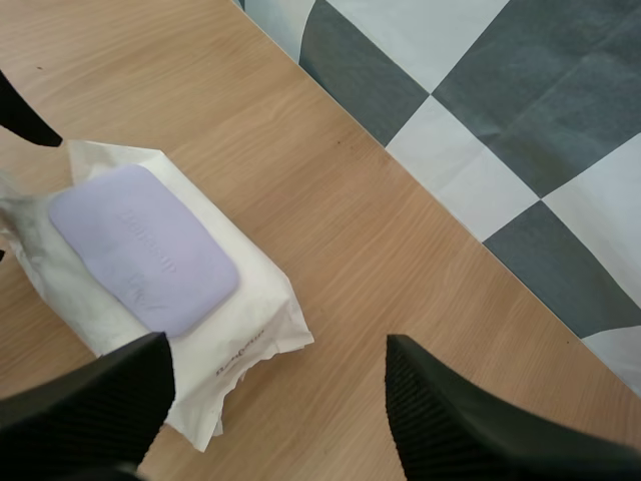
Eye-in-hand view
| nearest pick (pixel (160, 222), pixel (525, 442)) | Pixel (525, 442) |
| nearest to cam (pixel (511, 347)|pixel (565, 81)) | Pixel (565, 81) |
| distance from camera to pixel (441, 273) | 40 cm |
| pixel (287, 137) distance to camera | 41 cm |
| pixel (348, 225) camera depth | 39 cm |
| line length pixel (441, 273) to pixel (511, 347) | 10 cm |
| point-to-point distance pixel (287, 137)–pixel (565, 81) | 26 cm |
